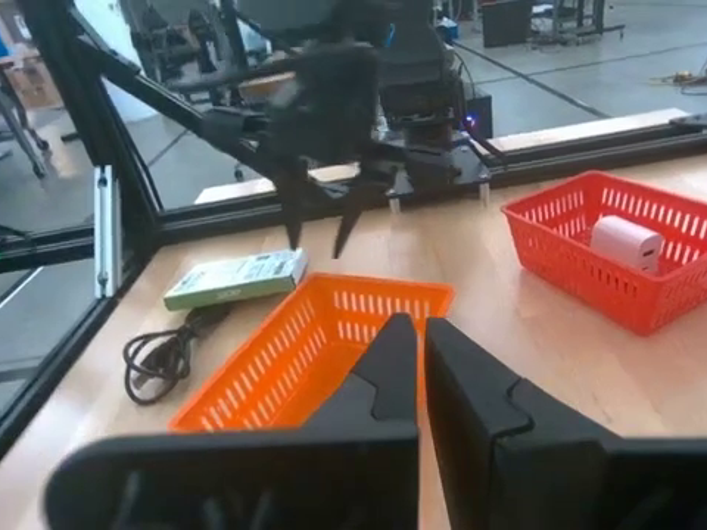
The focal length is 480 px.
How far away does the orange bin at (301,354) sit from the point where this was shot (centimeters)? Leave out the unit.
34
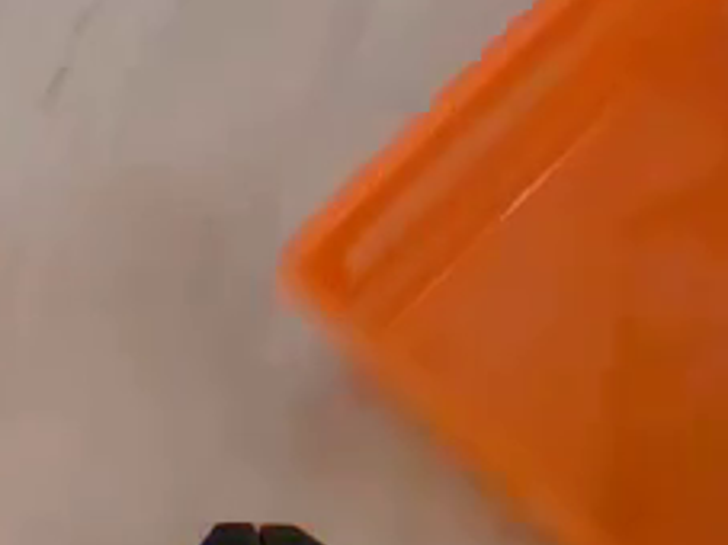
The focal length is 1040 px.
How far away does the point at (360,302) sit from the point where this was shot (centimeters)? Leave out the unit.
21
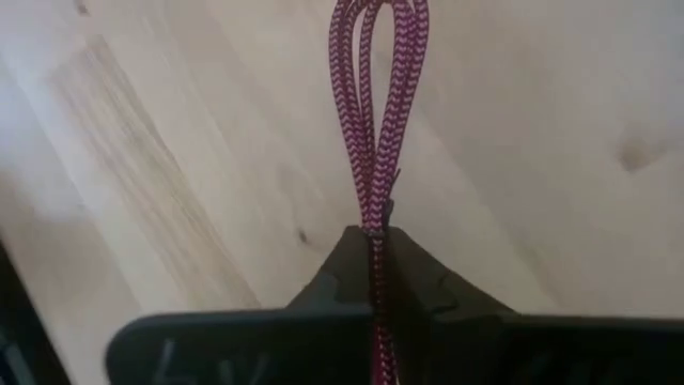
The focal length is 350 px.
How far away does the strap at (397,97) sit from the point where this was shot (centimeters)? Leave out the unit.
10
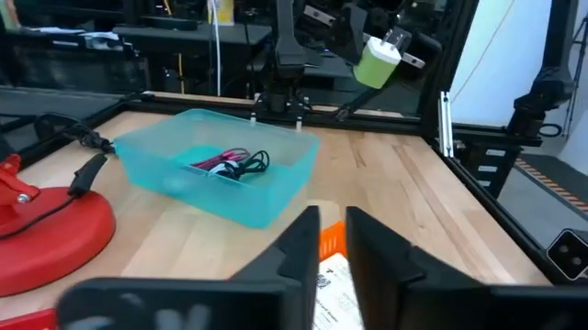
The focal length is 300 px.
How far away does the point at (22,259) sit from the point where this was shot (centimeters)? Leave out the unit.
27
